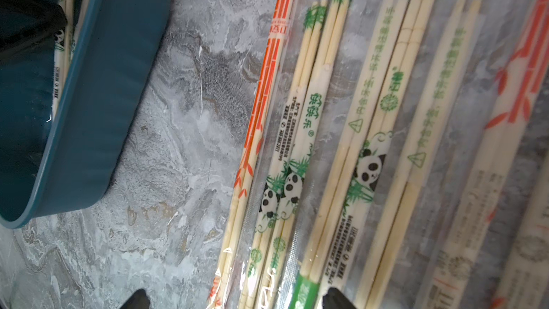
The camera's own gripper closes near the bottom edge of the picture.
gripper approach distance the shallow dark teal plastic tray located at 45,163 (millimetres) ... 84
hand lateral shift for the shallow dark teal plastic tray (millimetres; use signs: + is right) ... -135
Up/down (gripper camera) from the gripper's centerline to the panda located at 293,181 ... up
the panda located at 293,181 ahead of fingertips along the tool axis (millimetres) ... 60
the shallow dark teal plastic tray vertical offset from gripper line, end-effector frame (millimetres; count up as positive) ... +17
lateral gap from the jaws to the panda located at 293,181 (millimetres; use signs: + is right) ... +31
